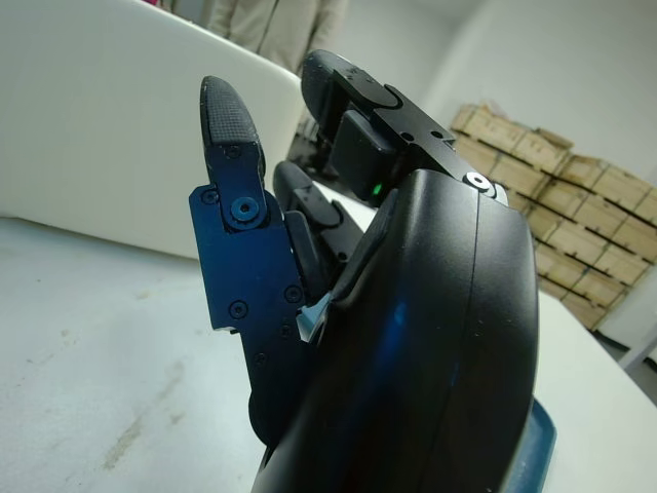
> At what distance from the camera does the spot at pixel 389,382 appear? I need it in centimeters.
5 centimeters
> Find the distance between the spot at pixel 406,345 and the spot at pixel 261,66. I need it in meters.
0.23 meters
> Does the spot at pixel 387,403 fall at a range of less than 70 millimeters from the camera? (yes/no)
Yes
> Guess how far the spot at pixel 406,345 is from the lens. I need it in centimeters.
5 centimeters
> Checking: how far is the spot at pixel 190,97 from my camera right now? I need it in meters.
0.22 meters
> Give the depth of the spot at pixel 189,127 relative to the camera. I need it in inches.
9 inches
